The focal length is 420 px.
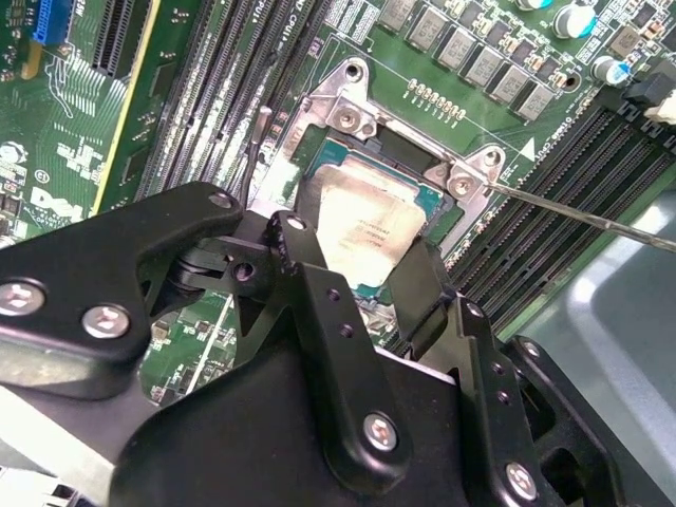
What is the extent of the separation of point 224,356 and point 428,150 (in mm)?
135

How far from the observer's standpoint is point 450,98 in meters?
0.138

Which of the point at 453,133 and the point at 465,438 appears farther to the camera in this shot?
the point at 453,133

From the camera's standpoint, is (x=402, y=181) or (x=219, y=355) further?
(x=219, y=355)

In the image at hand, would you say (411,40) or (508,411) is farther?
(411,40)

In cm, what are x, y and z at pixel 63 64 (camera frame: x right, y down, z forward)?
(-8.9, -6.1, 13.6)

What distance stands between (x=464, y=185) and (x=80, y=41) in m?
0.135

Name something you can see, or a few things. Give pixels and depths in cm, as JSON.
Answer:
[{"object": "cpu", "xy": [364, 226], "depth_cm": 15.1}]

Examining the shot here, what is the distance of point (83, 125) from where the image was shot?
14.6 centimetres

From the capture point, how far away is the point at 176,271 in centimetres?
10.3

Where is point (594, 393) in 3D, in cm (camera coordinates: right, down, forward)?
(9.1, 5.1, 14.6)

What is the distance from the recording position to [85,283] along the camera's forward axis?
6.7cm

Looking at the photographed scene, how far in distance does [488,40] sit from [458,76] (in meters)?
0.013

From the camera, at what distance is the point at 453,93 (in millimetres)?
138

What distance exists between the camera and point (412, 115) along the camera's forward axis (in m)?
0.141

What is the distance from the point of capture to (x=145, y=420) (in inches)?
2.42

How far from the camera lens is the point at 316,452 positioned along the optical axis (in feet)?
0.211

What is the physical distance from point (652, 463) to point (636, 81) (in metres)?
0.114
